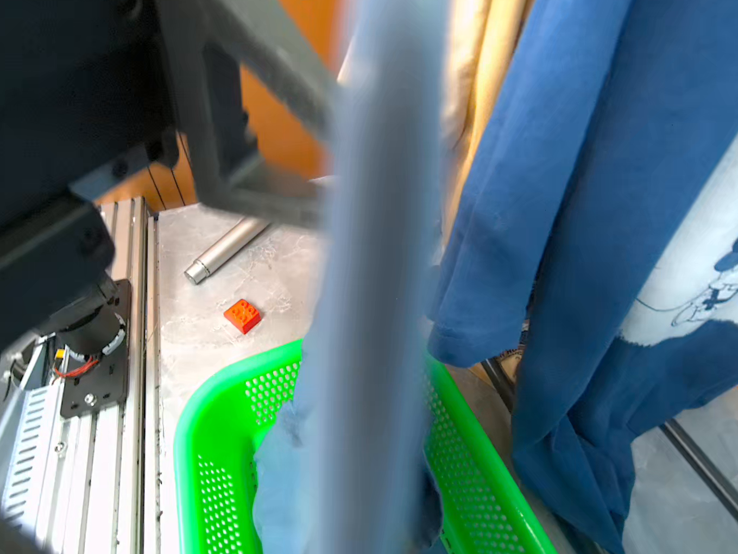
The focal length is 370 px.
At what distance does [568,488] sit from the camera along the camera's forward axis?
0.35 meters

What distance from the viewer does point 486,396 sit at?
1.544ft

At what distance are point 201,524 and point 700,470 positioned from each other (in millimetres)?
512

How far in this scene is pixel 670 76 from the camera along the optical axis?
6.17 inches

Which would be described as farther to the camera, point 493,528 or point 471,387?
point 471,387

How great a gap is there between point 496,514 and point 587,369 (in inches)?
5.90

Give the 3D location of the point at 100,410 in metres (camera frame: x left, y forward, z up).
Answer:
(0.330, 0.441, -0.151)

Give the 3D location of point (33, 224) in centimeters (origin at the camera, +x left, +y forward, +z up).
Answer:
(7.5, 7.9, 1.1)

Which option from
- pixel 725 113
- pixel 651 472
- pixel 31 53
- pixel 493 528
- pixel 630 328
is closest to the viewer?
pixel 31 53

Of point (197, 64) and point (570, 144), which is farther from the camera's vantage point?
point (570, 144)

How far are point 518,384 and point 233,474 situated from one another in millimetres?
302

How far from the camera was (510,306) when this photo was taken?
19.4cm

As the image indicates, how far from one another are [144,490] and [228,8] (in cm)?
48.1

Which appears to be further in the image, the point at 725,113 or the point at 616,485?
the point at 616,485

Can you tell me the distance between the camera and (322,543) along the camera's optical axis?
0.07 m

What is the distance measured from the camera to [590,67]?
12.9cm

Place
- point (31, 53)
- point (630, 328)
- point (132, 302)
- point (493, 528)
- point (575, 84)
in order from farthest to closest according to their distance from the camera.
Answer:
point (132, 302) → point (493, 528) → point (630, 328) → point (575, 84) → point (31, 53)

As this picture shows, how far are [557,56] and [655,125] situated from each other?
0.255ft

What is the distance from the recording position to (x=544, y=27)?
13.1 cm

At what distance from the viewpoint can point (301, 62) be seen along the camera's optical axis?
0.07 metres

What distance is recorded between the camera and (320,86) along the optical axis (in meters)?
0.07

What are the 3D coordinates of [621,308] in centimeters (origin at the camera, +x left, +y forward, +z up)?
(-15.8, 23.3, -1.8)

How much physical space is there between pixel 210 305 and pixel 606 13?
1.797 feet
